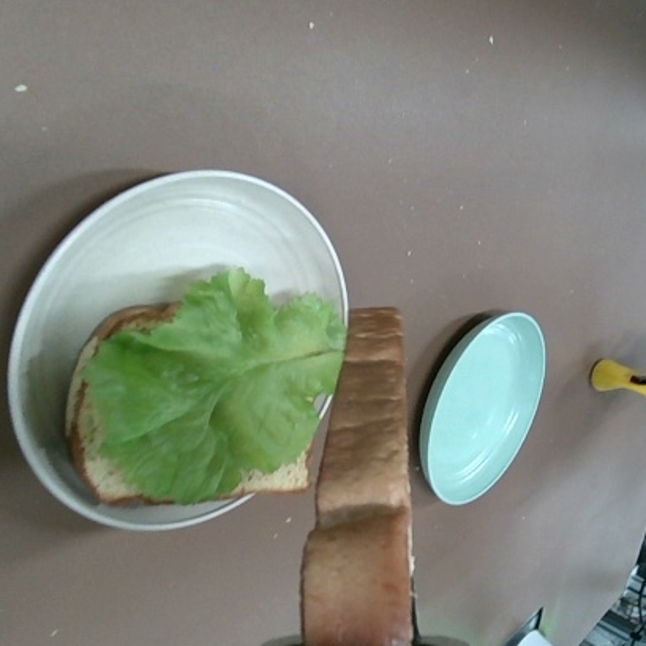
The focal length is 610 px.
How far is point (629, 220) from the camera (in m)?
0.80
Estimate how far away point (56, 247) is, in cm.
28.0
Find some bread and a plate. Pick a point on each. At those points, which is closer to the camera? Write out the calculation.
Bread: at (359, 550), depth ≈ 10.1 cm
Plate: at (480, 405), depth ≈ 63.0 cm
Depths: 10.1 < 63.0
Closer: bread
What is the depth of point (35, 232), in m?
0.27
